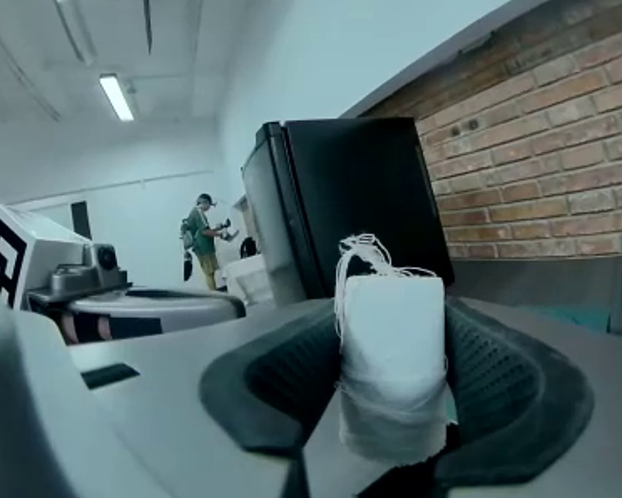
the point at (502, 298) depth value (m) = 0.485
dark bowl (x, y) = Not in this picture.
